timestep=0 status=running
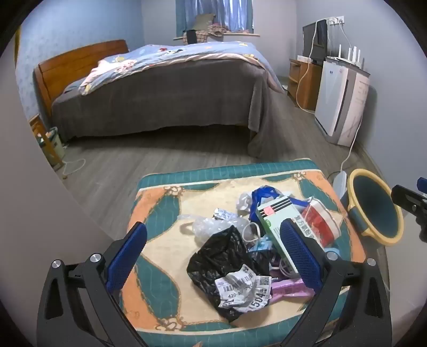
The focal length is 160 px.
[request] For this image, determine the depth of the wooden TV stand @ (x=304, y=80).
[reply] Approximately 120.1 cm.
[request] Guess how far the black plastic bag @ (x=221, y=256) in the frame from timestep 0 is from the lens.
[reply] It's roughly 23.5 cm from the lens.
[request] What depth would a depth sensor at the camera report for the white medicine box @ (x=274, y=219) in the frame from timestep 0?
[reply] Its depth is about 24.5 cm.
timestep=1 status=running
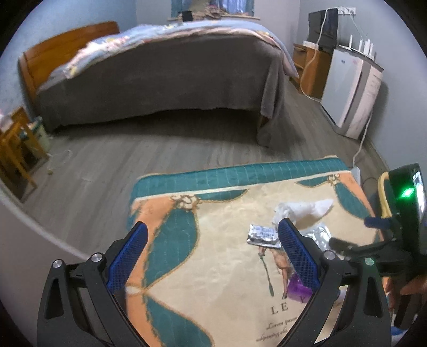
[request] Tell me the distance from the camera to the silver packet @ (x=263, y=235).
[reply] Estimated at 23.6 cm.
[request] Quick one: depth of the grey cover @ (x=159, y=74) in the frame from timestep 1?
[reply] Depth: 61.2 cm.
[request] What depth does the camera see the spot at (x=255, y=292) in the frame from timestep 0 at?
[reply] It's 18.0 cm away.
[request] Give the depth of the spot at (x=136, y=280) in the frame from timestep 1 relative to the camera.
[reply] Its depth is about 18.9 cm.
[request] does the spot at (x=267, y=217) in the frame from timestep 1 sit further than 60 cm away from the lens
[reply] no
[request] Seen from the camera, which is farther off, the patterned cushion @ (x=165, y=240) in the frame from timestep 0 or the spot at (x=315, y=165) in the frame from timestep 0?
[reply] The spot at (x=315, y=165) in the frame from timestep 0 is further away.
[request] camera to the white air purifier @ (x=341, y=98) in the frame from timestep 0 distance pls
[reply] It's 72.0 cm away.
